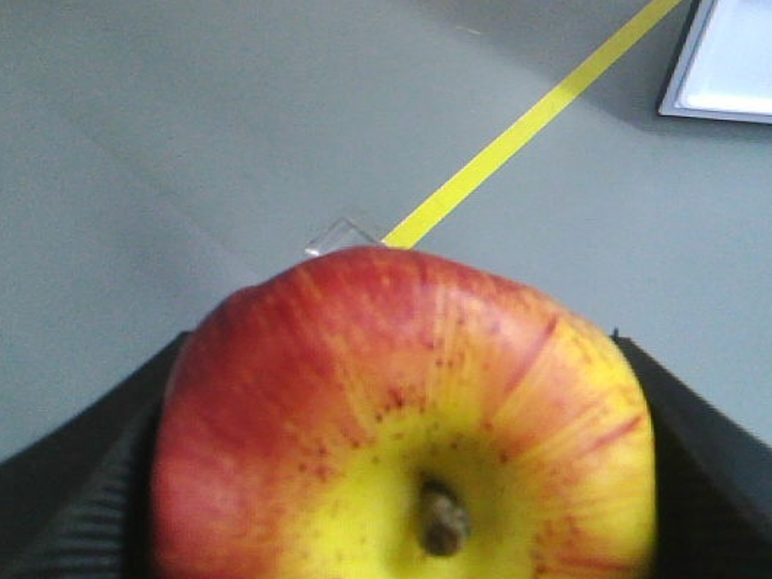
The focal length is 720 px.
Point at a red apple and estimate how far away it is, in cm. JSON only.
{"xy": [386, 412], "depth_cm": 8.9}
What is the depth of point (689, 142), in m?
1.548
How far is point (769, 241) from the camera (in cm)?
138.0
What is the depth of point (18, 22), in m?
1.837
